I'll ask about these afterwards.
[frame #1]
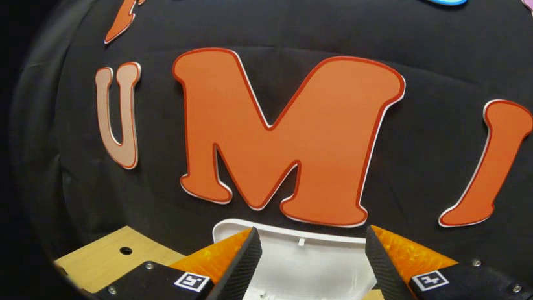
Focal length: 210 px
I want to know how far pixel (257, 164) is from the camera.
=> Approx. 293 millimeters
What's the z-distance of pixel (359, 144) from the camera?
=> Approx. 240 millimeters
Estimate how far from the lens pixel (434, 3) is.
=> Approx. 141 millimeters
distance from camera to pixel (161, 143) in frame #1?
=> Approx. 353 millimeters
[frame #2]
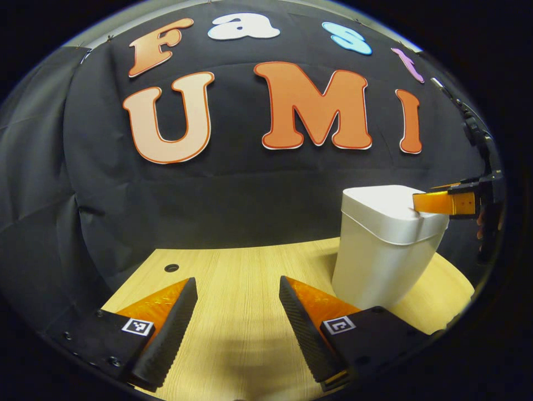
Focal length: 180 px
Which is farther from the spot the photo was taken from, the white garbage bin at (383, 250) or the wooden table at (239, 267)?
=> The wooden table
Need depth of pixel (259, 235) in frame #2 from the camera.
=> Approx. 597 millimeters
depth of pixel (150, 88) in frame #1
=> Approx. 320 millimeters
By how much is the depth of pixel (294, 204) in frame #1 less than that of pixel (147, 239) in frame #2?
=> 221 millimeters
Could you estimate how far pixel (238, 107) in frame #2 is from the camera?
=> Approx. 413 millimeters
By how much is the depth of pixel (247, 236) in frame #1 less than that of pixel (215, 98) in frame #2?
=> 254 millimeters
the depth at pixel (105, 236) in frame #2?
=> Approx. 413 millimeters
